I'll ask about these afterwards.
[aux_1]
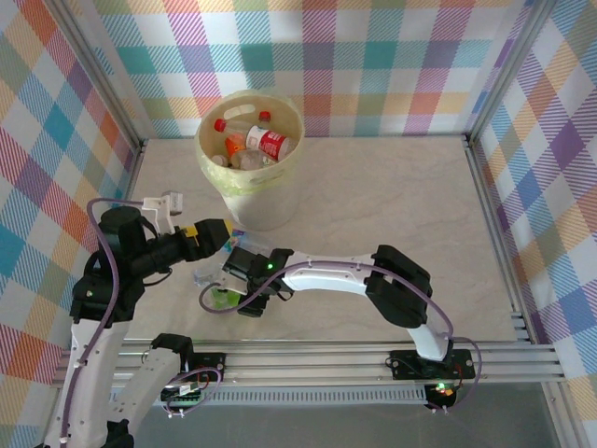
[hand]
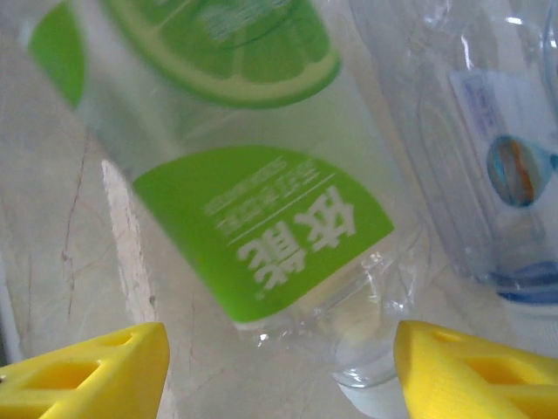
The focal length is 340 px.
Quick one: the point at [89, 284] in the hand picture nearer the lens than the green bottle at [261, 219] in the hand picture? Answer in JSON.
{"answer": false}
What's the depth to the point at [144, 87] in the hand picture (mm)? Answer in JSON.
{"answer_mm": 72}
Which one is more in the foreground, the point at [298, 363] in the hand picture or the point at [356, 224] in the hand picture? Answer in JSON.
{"answer": "point at [356, 224] in the hand picture"}
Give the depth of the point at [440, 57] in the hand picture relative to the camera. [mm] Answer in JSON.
{"answer_mm": 135}
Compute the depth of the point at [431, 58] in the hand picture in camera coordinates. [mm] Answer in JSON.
{"answer_mm": 135}
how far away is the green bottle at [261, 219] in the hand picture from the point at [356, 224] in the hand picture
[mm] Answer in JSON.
{"answer_mm": 22}
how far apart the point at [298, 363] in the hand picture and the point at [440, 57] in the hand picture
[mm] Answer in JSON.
{"answer_mm": 135}
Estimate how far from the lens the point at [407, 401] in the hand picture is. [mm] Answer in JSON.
{"answer_mm": 86}
